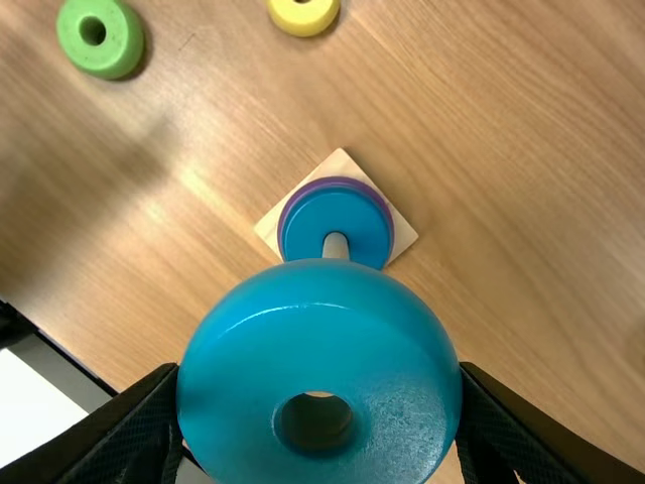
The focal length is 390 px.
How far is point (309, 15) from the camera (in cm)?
24.5
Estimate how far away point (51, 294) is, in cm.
31.0
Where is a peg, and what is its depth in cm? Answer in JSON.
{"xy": [336, 246], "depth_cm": 21.2}
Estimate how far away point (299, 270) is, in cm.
8.1
